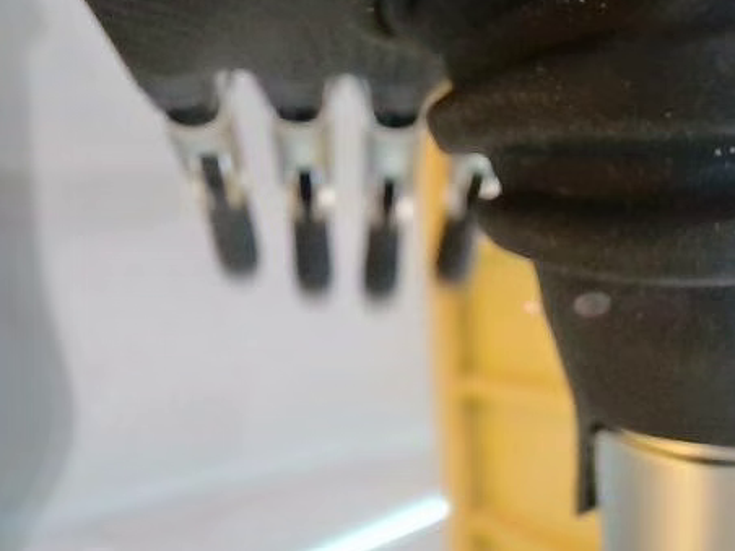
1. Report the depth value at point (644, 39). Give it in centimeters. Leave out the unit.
10.5
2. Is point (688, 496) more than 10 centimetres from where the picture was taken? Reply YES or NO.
YES.
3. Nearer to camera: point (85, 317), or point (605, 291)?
point (605, 291)
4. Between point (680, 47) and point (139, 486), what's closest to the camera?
point (680, 47)
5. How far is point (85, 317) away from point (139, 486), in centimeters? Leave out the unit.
23.4
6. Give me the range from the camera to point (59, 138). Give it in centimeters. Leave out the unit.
58.5
